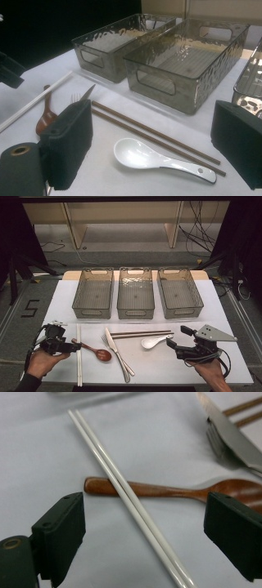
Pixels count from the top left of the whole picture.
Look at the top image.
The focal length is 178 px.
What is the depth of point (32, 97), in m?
0.411
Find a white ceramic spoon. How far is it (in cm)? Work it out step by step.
Location: (142, 157)
Edges: (114, 148), (215, 173)
Size in pixels = sqrt((215 - 114)**2 + (173 - 148)**2) = 104 px
Actual size ~ 13.3 cm
Distance from the camera = focal length * actual size / size in pixels = 178 * 13.3 / 104 = 22.8 cm
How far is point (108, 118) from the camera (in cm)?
32.4
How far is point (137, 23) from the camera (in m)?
0.588
